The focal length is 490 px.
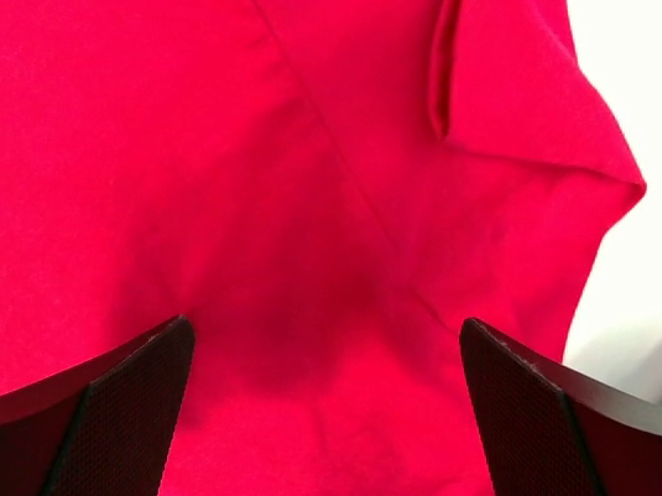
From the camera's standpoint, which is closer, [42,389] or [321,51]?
[42,389]

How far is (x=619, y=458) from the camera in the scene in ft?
0.216

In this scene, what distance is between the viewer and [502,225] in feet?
0.558

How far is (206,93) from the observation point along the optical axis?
0.449 ft

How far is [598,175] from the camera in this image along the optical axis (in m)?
0.169

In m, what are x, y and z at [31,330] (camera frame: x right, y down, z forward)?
(-0.087, 0.024, 0.139)

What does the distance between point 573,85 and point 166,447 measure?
164mm

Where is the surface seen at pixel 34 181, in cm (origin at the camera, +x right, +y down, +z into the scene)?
(-8.0, -1.8, 13.1)

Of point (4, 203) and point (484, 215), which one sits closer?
point (4, 203)

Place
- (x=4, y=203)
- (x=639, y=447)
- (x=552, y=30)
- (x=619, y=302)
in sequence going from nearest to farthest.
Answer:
(x=639, y=447), (x=4, y=203), (x=552, y=30), (x=619, y=302)

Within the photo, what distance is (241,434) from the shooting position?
0.535 feet

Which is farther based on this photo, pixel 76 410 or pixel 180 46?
pixel 180 46

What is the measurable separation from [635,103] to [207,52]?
14.9 cm

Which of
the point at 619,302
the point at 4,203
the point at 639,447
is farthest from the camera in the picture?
the point at 619,302

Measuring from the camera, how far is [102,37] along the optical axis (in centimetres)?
12.7

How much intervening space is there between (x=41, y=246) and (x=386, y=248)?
0.103 metres

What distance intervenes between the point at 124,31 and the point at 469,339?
0.128m

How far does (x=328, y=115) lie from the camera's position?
147 mm

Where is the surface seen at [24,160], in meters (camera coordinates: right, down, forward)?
(-0.082, -0.023, 0.129)

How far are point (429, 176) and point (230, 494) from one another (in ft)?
0.424

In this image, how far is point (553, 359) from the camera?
189 mm

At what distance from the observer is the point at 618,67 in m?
0.170

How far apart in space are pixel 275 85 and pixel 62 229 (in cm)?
7.2
